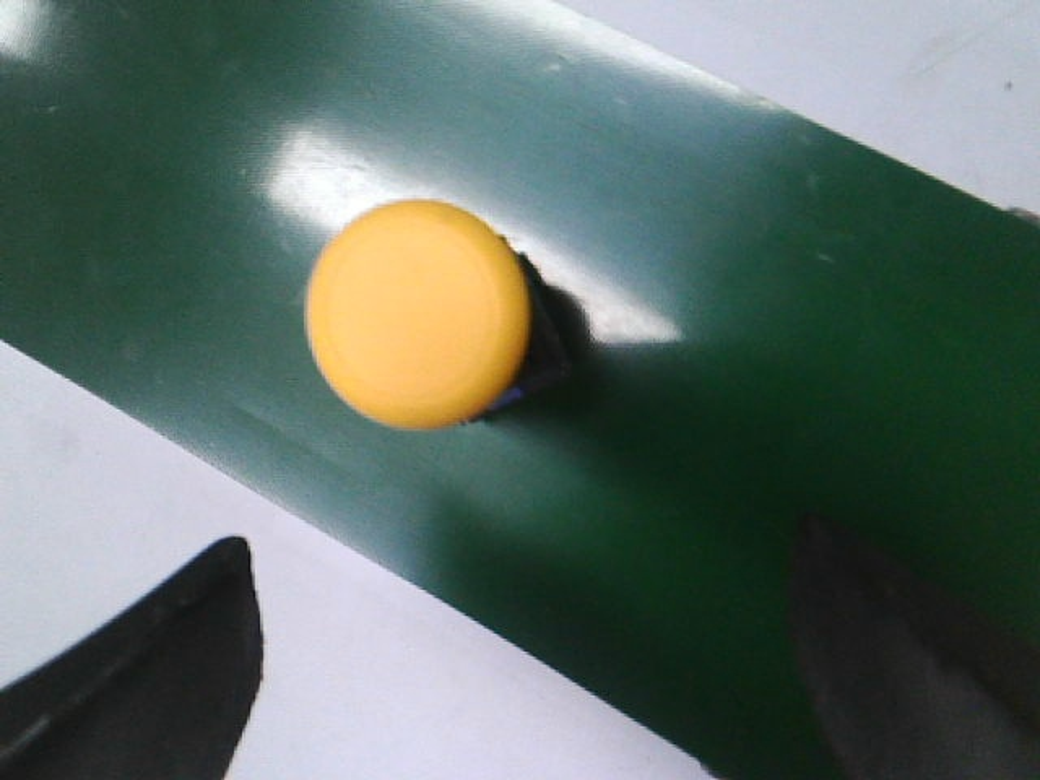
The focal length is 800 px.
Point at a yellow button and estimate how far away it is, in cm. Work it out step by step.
Position in the image: (416, 296)
Endpoints: (418, 200), (418, 428)
Size in the image = 428 - 200 = 228 px
Real size: about 3.3 cm
Distance = focal length * real size / size in the image = 800 * 3.3 / 228 = 11.6 cm
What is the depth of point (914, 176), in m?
0.190
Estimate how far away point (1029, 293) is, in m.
0.187
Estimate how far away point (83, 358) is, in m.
0.223
